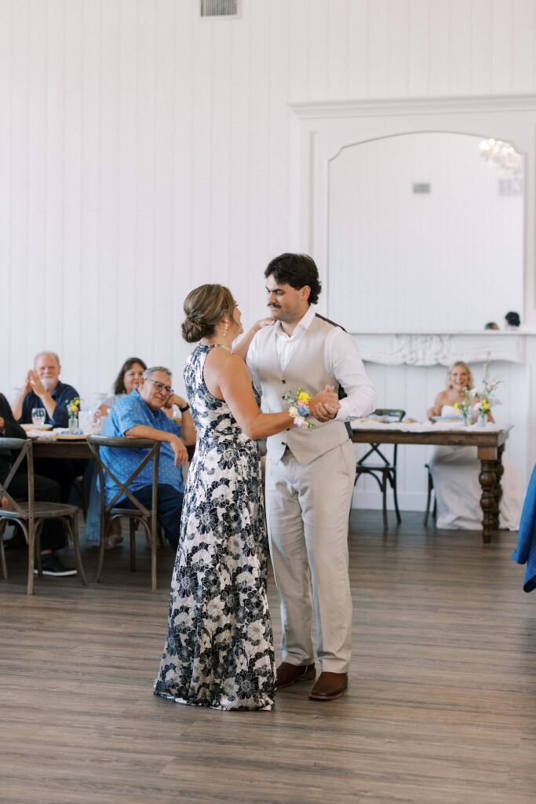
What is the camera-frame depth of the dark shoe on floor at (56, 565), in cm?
596.1
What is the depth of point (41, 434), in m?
6.42
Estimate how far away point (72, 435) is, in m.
6.24
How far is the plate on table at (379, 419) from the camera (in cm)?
774.6
